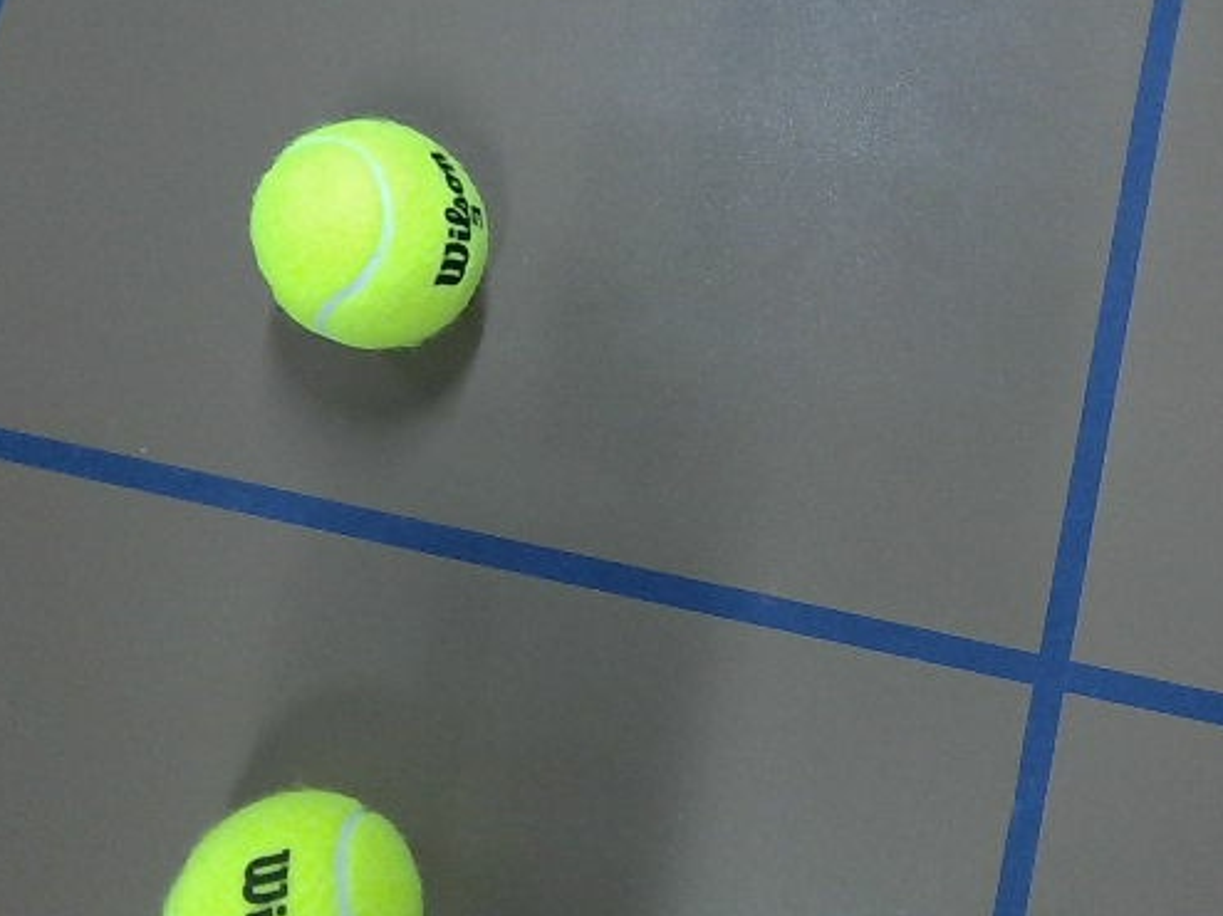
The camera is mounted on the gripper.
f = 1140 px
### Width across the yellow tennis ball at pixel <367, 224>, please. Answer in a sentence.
A grasp on the yellow tennis ball at pixel <367, 224> requires a jaw opening of about 6.6 cm.

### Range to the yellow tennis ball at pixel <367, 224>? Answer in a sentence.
The estimated depth of the yellow tennis ball at pixel <367, 224> from the camera is 32.0 cm.

